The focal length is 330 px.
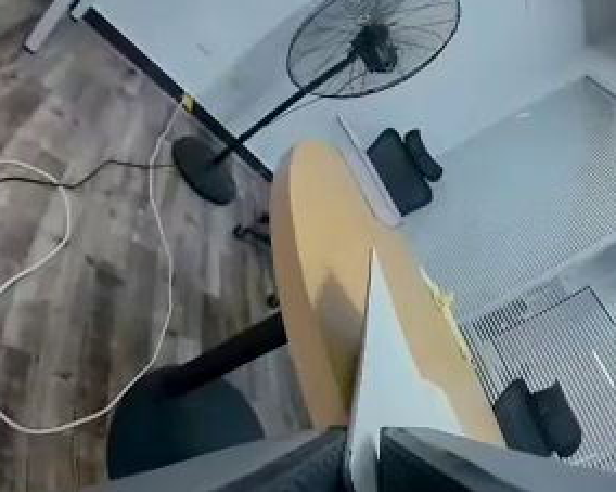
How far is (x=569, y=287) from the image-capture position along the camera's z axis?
1255 millimetres

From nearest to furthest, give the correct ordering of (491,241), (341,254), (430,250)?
(341,254)
(491,241)
(430,250)

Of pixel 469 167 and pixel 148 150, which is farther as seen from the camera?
pixel 469 167

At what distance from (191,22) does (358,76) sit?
0.907m

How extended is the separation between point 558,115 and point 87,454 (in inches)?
105.04

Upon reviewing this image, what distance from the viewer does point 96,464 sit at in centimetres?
57.9

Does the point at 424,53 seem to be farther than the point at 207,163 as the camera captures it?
No

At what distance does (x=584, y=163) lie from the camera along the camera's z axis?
143.3cm

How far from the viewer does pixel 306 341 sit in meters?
0.202

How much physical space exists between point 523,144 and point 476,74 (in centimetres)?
55.2

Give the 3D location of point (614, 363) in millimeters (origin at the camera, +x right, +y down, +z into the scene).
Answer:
(1315, 503, 990)

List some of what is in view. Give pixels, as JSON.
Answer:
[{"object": "notebook", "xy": [382, 367]}]

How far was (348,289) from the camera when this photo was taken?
0.289m

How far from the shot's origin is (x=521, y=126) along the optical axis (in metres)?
1.786

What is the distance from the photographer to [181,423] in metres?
0.783

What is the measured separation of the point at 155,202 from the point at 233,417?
82.2 cm

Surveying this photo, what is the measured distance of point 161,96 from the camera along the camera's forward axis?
1646mm

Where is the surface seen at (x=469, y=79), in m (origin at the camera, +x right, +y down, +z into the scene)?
(1.007, -1.104, 1.833)
